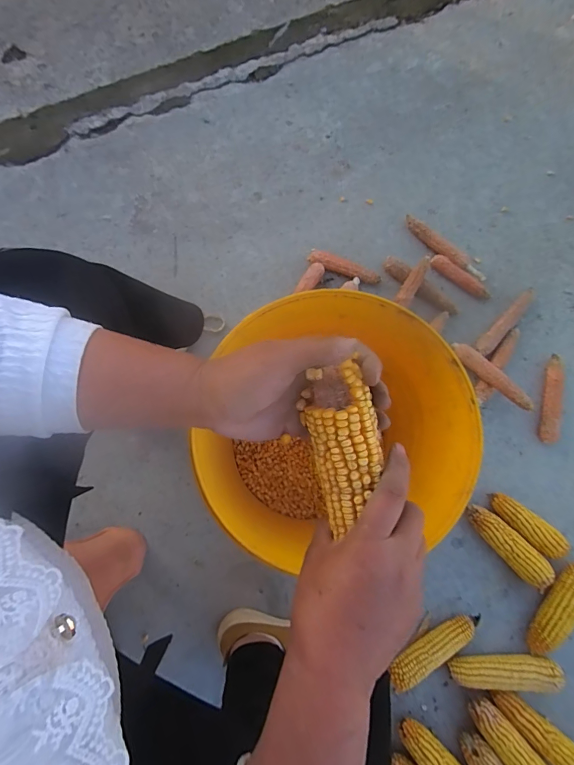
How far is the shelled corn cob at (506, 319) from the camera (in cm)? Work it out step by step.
Edge pixels: (532, 292), (476, 350)
True size ≈ 16.1 cm
Size in the image = √((532 - 476)² + (350 - 292)²) = 81 px
Focal length ≈ 390 px
Distance = focal length × true size / size in the image = 390 × 16.1 / 81 = 77.5 cm
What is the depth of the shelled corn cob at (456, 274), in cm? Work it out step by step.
Edge pixels: (431, 258), (489, 297)
True size ≈ 14.2 cm
Size in the image = √((489 - 431)² + (297 - 258)²) = 70 px
Distance = focal length × true size / size in the image = 390 × 14.2 / 70 = 79.1 cm
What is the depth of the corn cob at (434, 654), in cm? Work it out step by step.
Edge pixels: (392, 685), (479, 615)
True size ≈ 18.6 cm
Size in the image = √((479 - 392)² + (685 - 615)²) = 112 px
Distance = focal length × true size / size in the image = 390 × 18.6 / 112 = 64.8 cm
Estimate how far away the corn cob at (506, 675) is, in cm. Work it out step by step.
Edge pixels: (448, 669), (564, 673)
True size ≈ 19.0 cm
Size in the image = √((564 - 448)² + (673 - 669)²) = 116 px
Distance = focal length × true size / size in the image = 390 × 19.0 / 116 = 63.9 cm
